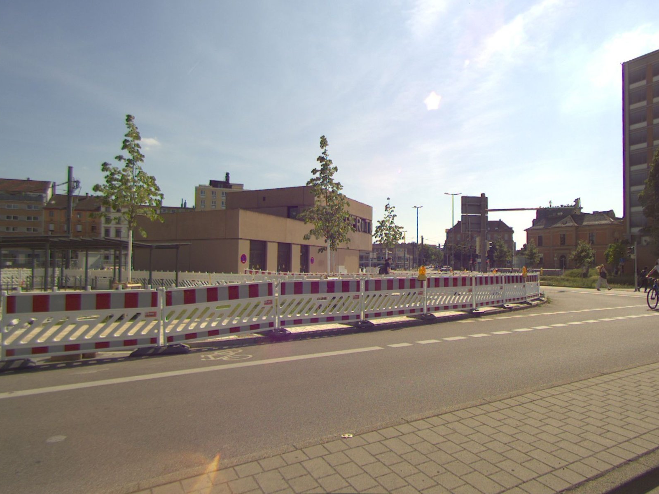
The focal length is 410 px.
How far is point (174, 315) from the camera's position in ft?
39.5

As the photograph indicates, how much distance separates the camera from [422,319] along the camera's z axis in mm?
10365

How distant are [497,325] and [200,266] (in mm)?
20116

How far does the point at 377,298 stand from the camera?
17944 millimetres

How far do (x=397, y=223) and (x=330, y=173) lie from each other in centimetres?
1357

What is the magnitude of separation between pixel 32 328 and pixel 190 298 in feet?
15.4

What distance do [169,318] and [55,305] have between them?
4.51m

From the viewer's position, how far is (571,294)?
1929 cm

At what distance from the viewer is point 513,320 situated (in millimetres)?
10012

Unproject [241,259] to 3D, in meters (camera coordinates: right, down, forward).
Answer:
(-5.27, 0.73, 24.72)

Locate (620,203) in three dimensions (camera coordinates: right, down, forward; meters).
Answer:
(53.52, -7.74, 72.38)

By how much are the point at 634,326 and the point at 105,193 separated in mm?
13913

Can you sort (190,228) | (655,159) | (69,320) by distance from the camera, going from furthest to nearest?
(655,159), (190,228), (69,320)

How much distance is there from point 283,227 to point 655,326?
22.8 m

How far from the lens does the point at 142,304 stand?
6977mm

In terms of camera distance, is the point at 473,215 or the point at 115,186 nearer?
the point at 115,186

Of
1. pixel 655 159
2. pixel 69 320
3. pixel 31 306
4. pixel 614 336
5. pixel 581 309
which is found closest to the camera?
pixel 31 306

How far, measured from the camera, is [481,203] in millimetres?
26737

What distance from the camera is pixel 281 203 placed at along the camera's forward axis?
33896mm

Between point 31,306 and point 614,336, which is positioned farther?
point 614,336

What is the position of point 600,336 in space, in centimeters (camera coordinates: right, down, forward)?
(524, 167, 760)

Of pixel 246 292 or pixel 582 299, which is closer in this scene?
pixel 246 292

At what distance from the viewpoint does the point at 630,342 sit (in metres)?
6.94
